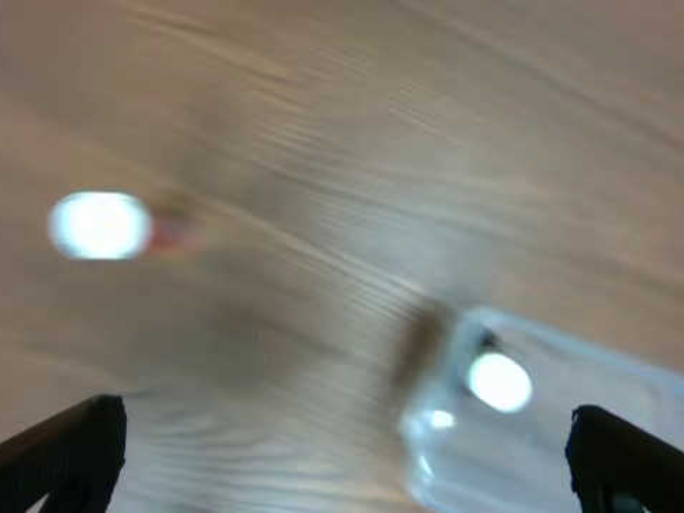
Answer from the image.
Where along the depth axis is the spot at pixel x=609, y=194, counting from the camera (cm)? Approx. 39.1 cm
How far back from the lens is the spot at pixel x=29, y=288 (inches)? Approx. 14.0 in
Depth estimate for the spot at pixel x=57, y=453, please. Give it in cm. Approx. 7.4 cm
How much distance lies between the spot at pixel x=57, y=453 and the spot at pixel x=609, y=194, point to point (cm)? Approx. 42.7 cm
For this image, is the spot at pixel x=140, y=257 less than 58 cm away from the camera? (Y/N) Y
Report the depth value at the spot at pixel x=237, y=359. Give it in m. Approx. 0.370 m
